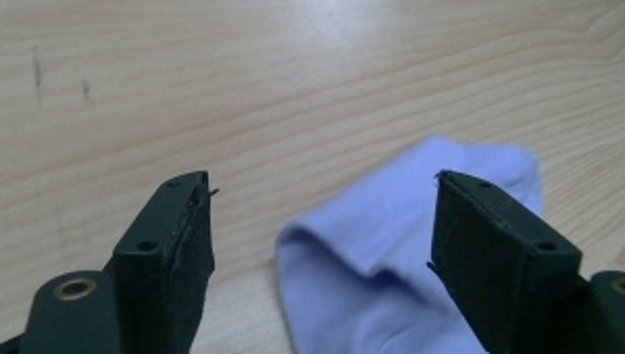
Is the surface at (617, 92) further back in the scene than the surface at (196, 288)? True or false? -> True
Depth to the surface at (176, 225), please. Report lengths in inches. Digits only. -> 3.1
The surface at (230, 13) from the surface at (196, 288), distance, in inches? Digits only. -> 7.9
camera distance: the surface at (167, 334) less than the surface at (230, 13)? True or false? -> True
